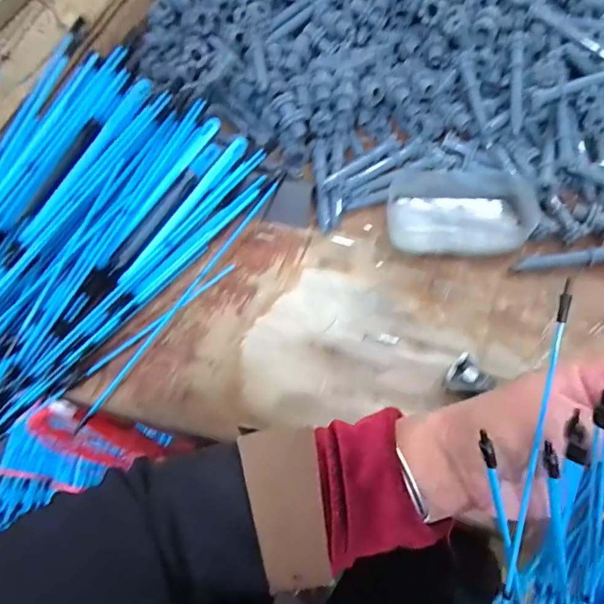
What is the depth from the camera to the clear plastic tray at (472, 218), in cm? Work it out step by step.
Edge pixels: (386, 212), (541, 212)
Actual size parallel to the image plane ≈ 13.4 cm
Size in pixels = 541 − 386 = 155 px
Focal length ≈ 490 px
Distance from the camera = focal length × actual size ÷ size in pixels = 490 × 13.4 ÷ 155 = 42.4 cm
